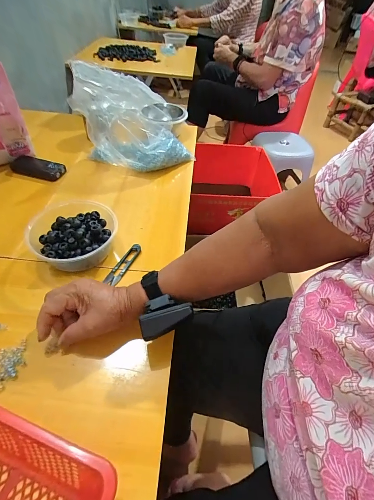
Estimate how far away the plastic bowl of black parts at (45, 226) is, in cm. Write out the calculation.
Opposite edges: (25, 231), (117, 231)
True size ≈ 15.8 cm
Apparent size = 117 - 25 = 92 px
Focal length ≈ 260 px
Distance = focal length · true size / apparent size = 260 · 15.8 / 92 = 44.7 cm
